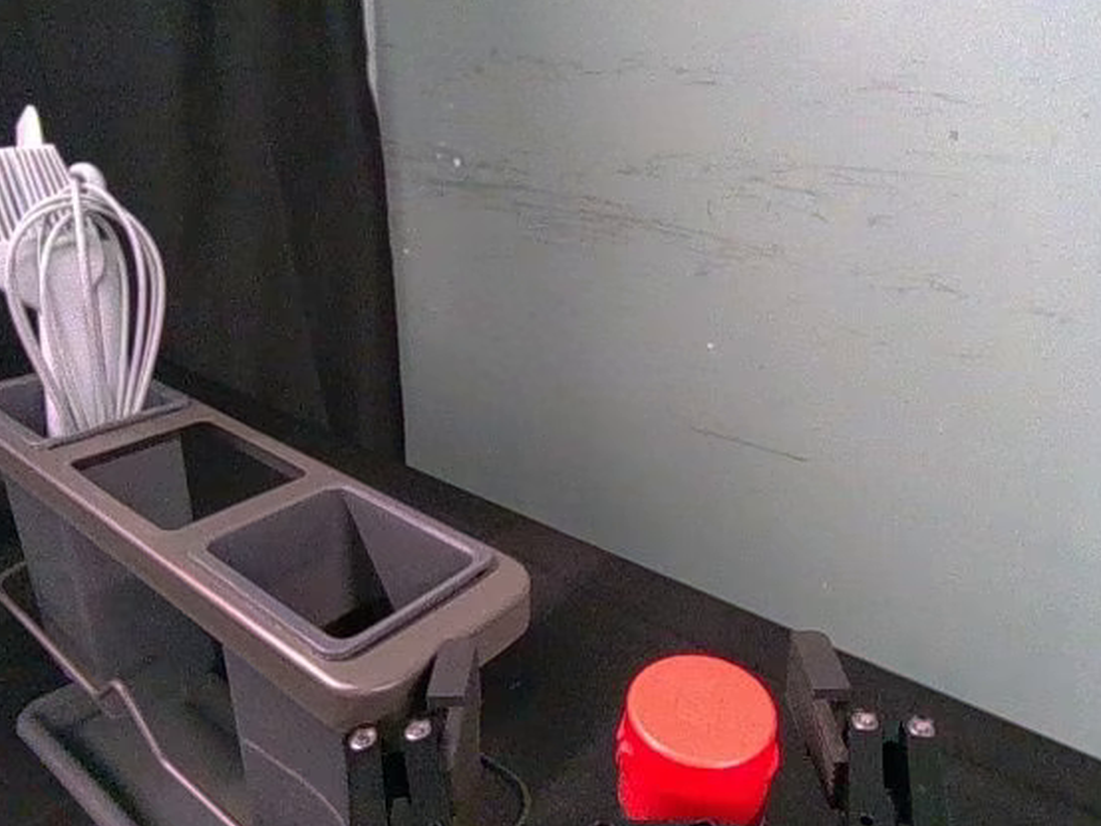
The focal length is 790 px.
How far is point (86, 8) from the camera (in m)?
0.720
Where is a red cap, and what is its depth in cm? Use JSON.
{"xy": [696, 739], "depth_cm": 13.9}
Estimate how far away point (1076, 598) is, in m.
0.626
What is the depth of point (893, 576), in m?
0.711
